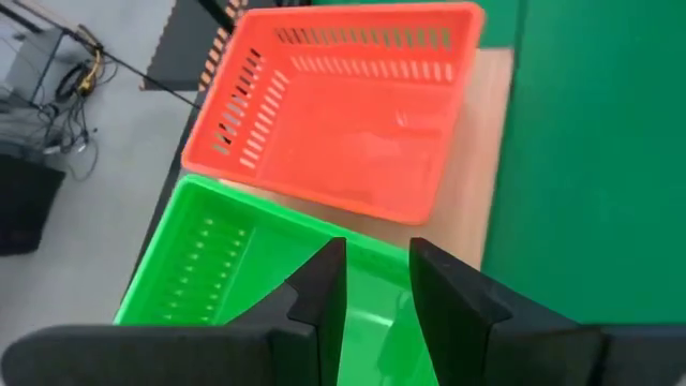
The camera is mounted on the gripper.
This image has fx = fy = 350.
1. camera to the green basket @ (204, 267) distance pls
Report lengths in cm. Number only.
20.4
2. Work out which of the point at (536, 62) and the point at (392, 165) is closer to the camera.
point at (392, 165)
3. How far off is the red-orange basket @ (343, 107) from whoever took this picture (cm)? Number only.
24.0
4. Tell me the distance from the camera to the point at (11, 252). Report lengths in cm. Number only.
167.4
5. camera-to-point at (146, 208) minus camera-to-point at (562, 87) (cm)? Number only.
130.1
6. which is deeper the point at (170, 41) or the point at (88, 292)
point at (170, 41)
